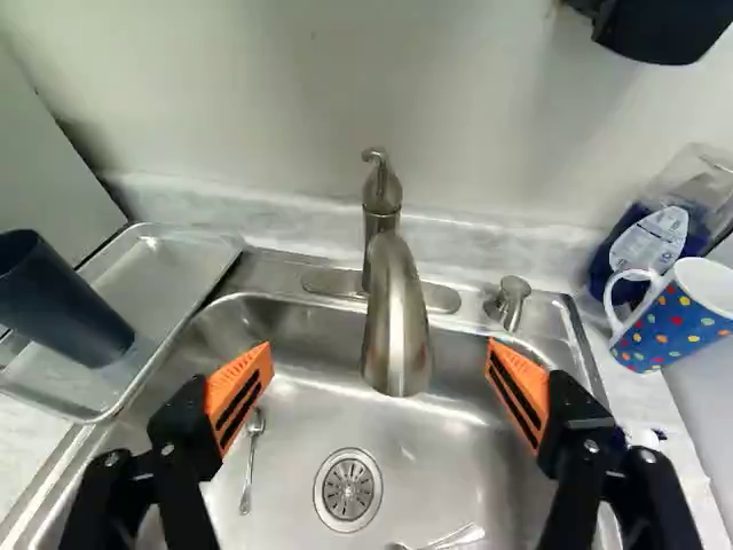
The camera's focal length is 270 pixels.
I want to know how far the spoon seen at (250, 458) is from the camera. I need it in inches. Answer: about 18.6 in
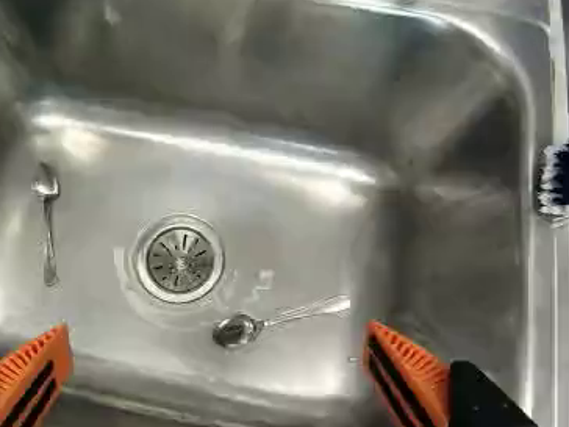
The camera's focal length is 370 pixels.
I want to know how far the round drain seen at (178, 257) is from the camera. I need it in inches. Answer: about 18.0 in
